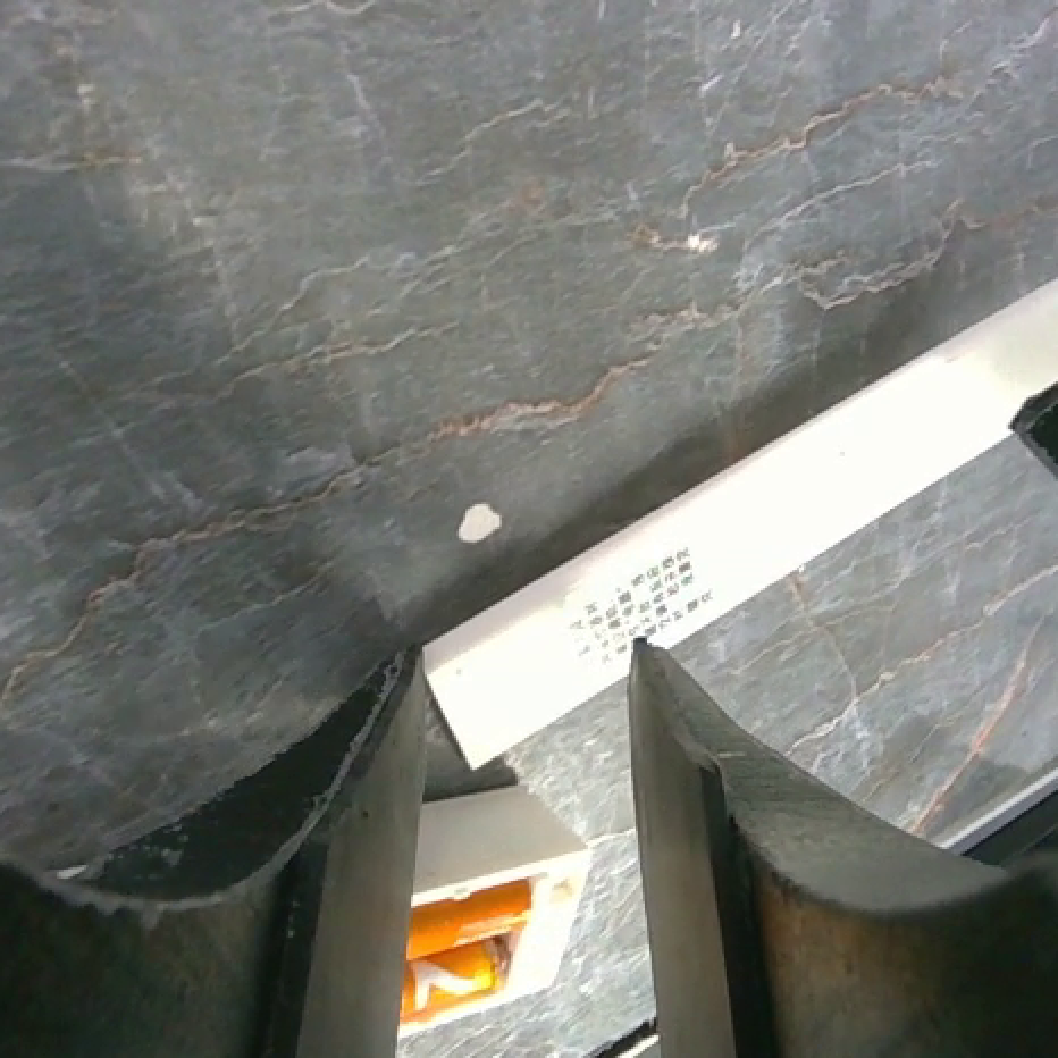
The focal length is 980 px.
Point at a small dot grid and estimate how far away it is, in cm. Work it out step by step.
Location: (630, 614)
Endpoints: (576, 646), (698, 581)
Size in pixels = √((698 − 576)² + (646 − 581)²) = 138 px
Physical size ≈ 2.4 cm
Distance = focal length × physical size ÷ size in pixels = 980 × 2.4 ÷ 138 = 17.0 cm
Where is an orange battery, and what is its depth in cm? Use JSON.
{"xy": [489, 913], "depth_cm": 15.1}
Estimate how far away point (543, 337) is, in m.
0.14
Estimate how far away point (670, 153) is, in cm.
14.1
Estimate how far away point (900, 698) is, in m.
0.25
